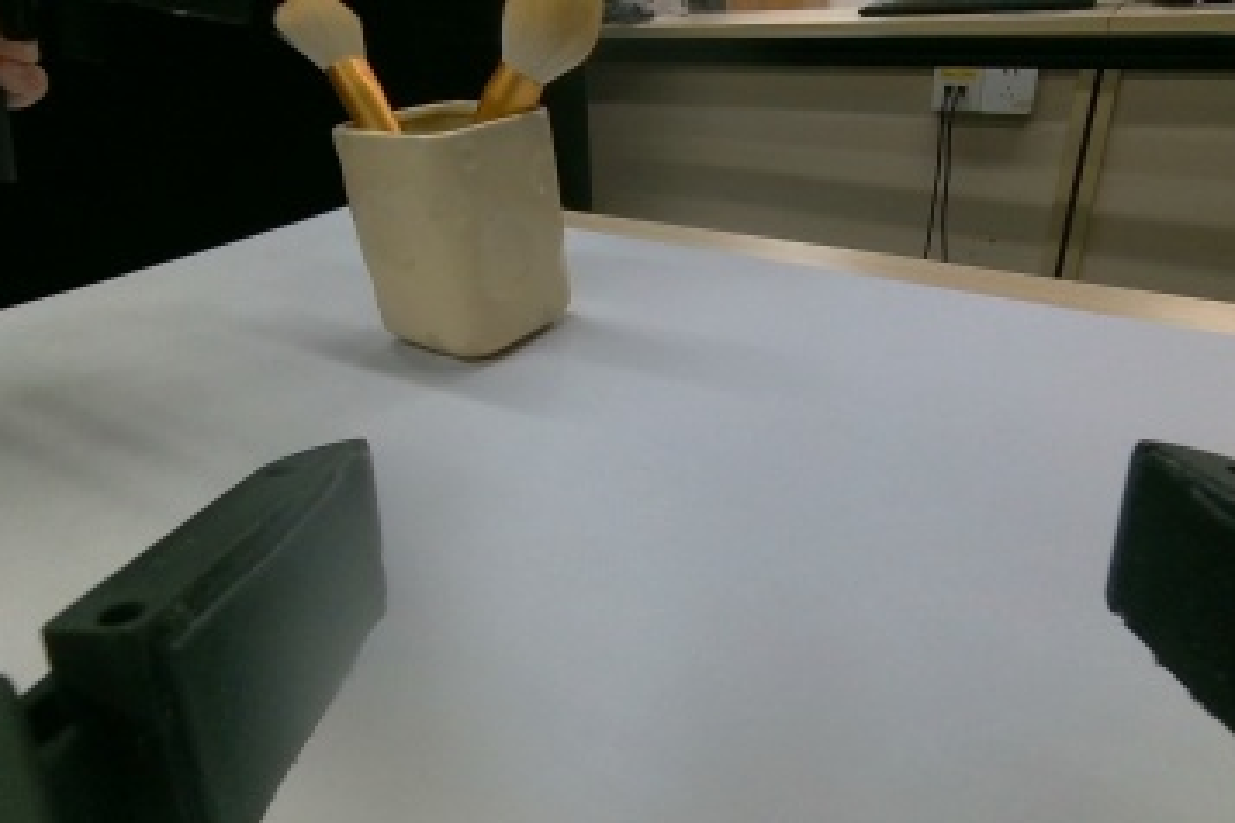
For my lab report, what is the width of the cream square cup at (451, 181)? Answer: 10 centimeters, roughly.
